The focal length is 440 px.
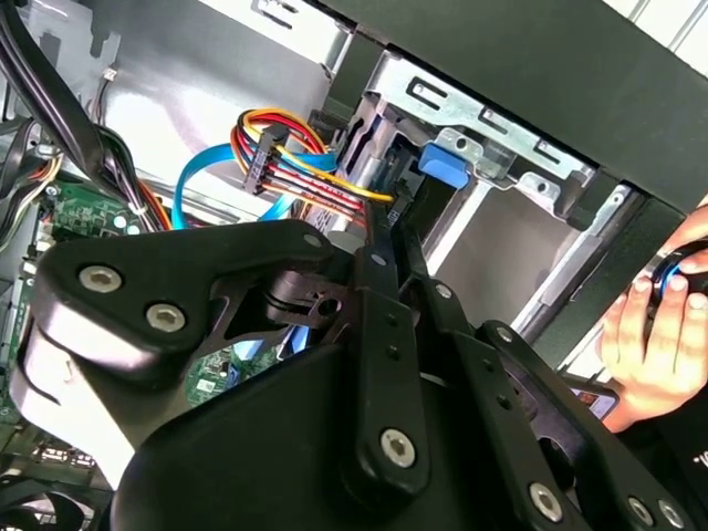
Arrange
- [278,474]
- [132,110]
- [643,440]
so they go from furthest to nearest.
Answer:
[643,440], [132,110], [278,474]

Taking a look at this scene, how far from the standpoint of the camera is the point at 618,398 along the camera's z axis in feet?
1.467

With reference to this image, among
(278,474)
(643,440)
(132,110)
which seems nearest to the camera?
(278,474)

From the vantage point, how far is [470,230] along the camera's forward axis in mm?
272

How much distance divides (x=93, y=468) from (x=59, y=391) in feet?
1.258

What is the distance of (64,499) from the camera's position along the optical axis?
328mm

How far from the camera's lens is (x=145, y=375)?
0.230ft

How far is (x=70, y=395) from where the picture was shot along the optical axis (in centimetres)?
7.2

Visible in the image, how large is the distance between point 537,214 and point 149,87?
0.238 metres

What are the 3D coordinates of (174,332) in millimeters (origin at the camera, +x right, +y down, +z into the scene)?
(-29, 11, 71)

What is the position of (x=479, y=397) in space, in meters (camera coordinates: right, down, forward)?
(0.025, 0.026, 0.085)

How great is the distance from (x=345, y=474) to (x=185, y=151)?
0.272 metres

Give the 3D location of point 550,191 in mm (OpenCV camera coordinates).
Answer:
(71, -25, 156)

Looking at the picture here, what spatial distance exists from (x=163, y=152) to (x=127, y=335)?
10.00 inches

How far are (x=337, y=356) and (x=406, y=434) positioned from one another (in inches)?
0.95

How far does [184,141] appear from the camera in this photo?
287 mm

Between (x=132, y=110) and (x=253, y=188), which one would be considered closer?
(x=253, y=188)

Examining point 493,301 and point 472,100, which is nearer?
point 472,100

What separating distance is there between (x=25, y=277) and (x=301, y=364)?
12.08 inches

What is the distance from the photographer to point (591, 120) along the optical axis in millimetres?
131

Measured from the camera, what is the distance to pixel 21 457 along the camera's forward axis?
34.7cm

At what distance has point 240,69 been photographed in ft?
0.886

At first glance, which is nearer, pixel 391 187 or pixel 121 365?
pixel 121 365
